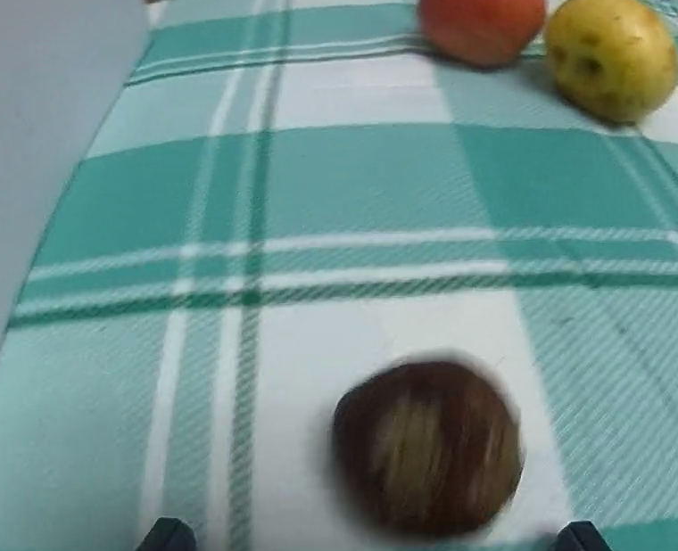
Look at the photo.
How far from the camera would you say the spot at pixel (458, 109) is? About 243 millimeters from the camera.
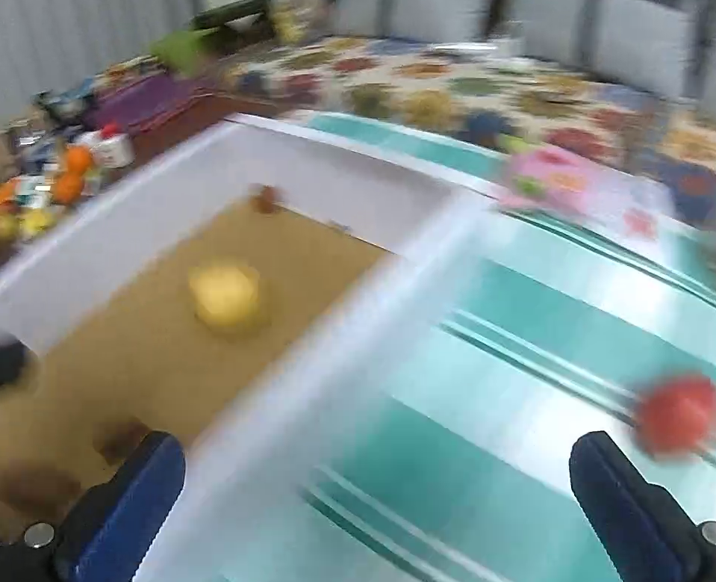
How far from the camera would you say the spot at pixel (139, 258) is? About 453 millimeters from the camera.
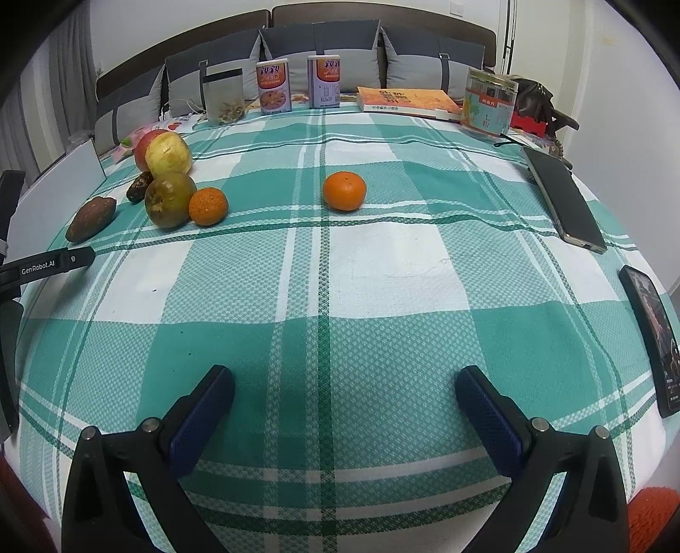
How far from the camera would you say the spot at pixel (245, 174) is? About 236 millimeters from the camera.
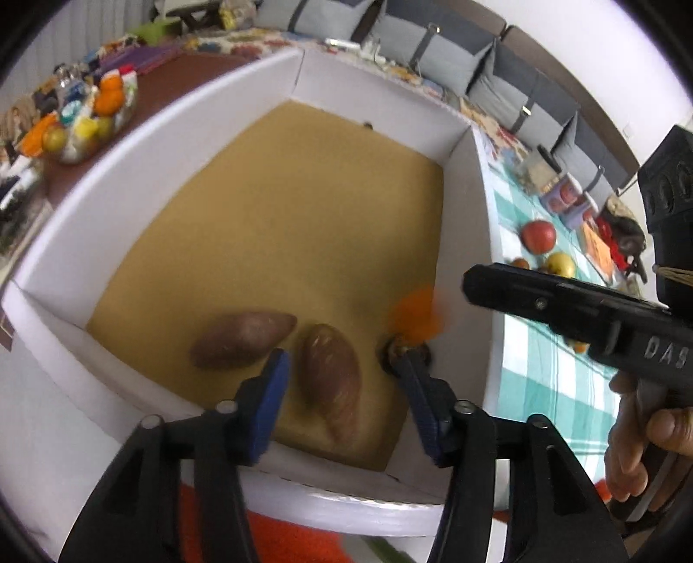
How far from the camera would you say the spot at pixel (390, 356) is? About 220 millimeters from the camera.
